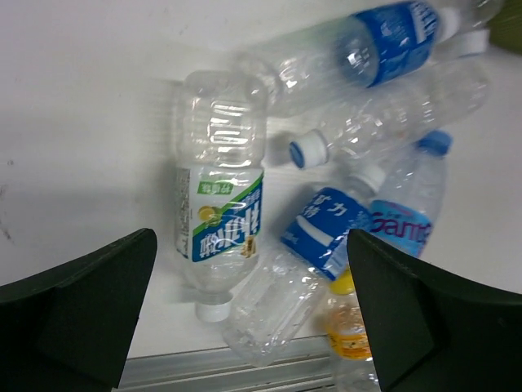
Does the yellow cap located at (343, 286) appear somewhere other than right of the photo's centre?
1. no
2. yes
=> 1
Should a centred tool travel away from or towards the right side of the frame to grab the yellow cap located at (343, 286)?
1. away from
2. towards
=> 2
